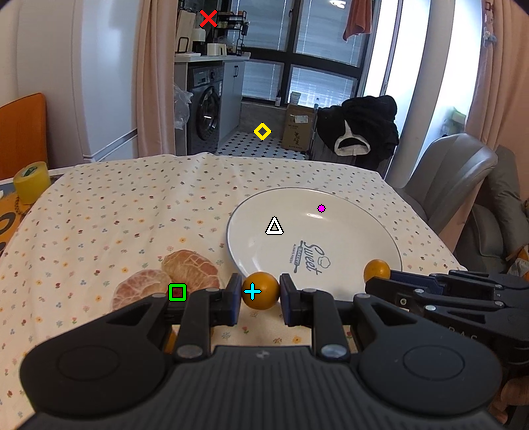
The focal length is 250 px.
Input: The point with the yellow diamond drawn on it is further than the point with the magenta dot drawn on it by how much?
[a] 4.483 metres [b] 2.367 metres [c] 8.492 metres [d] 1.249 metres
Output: [b]
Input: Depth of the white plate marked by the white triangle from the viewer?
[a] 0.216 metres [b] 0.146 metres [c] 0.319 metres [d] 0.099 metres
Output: [c]
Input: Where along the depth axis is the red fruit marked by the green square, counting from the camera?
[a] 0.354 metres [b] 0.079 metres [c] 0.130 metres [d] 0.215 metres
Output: [d]
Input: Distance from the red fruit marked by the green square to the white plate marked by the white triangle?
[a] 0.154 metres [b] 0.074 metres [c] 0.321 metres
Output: [a]
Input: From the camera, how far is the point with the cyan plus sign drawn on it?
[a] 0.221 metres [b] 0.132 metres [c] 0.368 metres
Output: [b]
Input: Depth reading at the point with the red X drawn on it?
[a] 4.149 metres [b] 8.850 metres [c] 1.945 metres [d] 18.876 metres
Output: [c]
